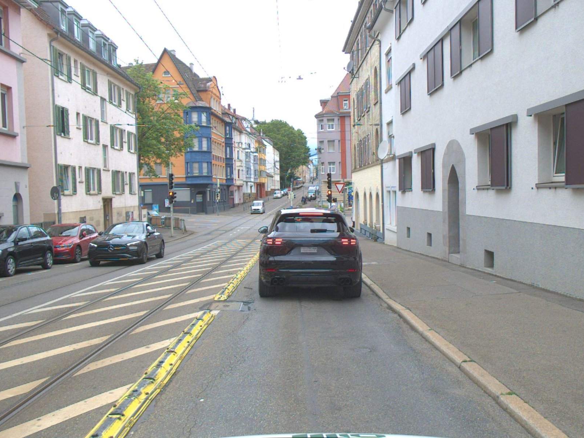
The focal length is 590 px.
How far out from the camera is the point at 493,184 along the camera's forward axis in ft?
41.5

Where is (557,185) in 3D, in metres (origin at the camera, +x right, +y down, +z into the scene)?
(4.59, -0.55, 10.05)

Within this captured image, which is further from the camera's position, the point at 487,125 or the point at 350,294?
the point at 487,125

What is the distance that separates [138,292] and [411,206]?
38.8 feet

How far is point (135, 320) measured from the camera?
365 inches

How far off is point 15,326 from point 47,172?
22966mm

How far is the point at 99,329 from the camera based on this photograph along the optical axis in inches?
332

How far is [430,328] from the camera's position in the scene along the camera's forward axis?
791 centimetres

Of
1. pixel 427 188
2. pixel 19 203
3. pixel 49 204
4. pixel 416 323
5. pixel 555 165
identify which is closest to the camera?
pixel 416 323

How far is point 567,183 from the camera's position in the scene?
922cm

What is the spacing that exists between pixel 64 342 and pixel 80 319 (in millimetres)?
1994

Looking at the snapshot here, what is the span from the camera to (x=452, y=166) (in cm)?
1611

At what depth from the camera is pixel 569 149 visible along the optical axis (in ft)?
29.9

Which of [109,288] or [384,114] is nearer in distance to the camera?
[109,288]

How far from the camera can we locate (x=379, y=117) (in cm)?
3005

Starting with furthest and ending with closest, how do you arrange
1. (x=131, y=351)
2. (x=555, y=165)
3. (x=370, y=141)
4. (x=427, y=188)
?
1. (x=370, y=141)
2. (x=427, y=188)
3. (x=555, y=165)
4. (x=131, y=351)

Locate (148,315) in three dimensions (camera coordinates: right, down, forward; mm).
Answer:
(-2383, 1518, 9854)

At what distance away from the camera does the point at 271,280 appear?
10513mm

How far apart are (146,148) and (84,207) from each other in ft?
49.4

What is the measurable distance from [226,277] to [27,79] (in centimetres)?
2003

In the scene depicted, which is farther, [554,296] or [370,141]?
[370,141]

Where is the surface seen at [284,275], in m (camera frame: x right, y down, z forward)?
(-0.14, 0.94, 10.39)

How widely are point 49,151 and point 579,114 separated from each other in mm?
27089
